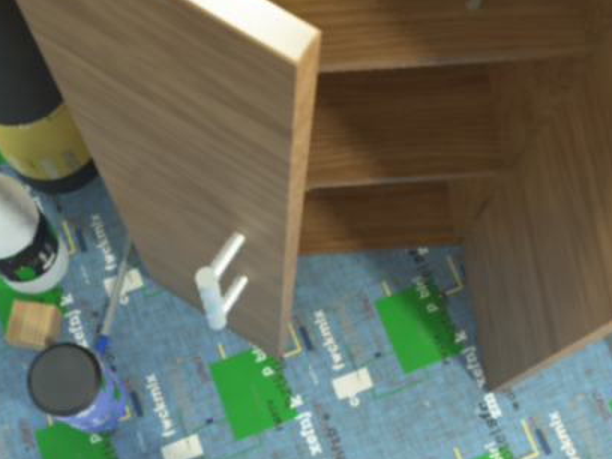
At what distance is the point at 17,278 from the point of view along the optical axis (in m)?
0.769

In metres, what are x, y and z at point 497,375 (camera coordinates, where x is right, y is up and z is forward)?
(0.154, -0.118, 0.768)

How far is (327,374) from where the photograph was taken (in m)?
0.810

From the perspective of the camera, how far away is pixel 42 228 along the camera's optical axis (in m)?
0.736

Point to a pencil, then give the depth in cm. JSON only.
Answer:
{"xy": [114, 296], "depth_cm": 81.6}

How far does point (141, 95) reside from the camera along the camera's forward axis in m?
0.393

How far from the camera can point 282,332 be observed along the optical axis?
2.304 feet

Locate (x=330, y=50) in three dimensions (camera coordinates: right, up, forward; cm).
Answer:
(1.3, 9.2, 48.6)

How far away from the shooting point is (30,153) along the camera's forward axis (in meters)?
0.753

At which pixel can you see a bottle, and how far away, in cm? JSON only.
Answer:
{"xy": [0, 69], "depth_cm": 62.3}

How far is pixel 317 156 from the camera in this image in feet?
2.175

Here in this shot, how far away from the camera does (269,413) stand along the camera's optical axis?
2.621ft
